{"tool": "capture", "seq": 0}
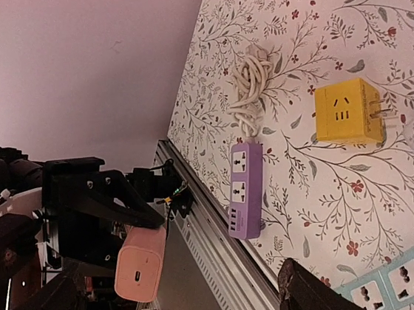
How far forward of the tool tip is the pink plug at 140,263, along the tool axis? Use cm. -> 3.6cm
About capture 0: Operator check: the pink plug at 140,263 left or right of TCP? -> Left
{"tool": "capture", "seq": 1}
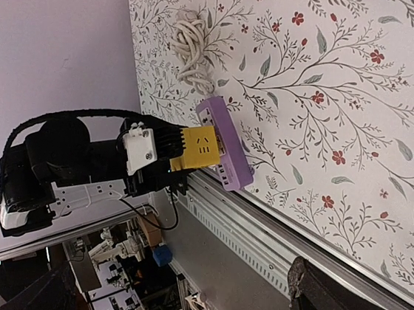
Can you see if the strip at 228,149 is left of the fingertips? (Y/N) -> N
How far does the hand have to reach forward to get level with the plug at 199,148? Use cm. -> 27.2cm
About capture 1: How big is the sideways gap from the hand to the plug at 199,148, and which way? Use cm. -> Right: 3.1cm
